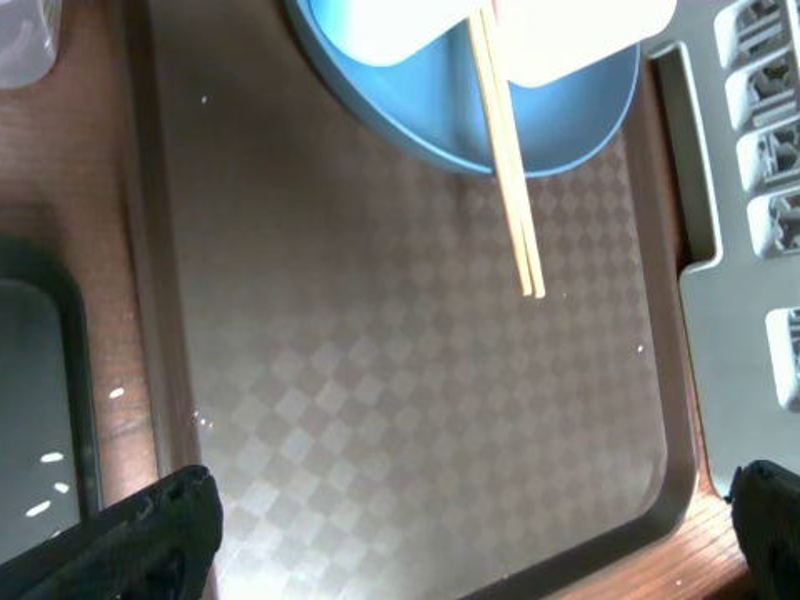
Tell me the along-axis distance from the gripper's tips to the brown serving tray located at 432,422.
14.5 cm
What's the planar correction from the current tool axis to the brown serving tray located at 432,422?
2.0 cm left, 10.1 cm down
